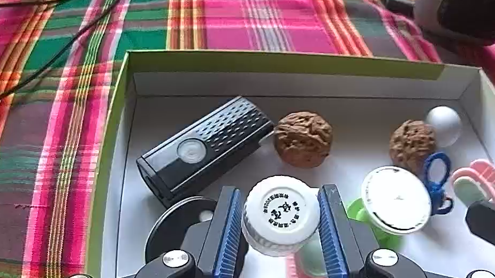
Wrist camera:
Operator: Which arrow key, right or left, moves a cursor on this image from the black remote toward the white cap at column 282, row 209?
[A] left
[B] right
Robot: B
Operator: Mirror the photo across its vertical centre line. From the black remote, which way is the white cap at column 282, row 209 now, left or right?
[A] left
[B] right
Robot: A
